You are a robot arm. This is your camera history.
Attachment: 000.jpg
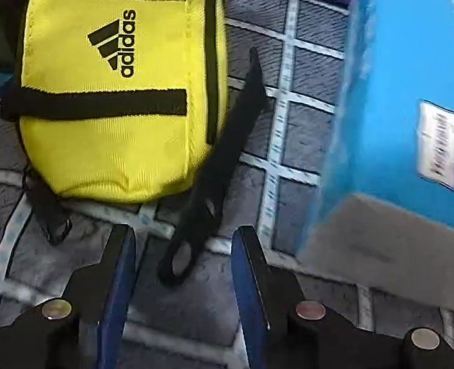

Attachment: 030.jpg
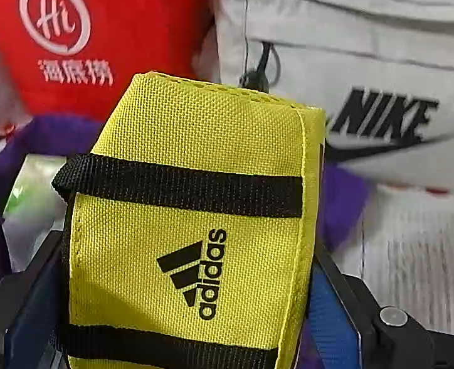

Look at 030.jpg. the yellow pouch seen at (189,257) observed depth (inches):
3.8
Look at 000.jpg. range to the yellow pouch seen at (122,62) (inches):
5.1
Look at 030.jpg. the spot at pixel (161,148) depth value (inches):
3.9
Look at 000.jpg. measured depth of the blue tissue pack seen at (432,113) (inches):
4.2
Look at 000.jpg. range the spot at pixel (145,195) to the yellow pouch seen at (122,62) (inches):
2.0
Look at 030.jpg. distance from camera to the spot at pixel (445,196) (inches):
13.5
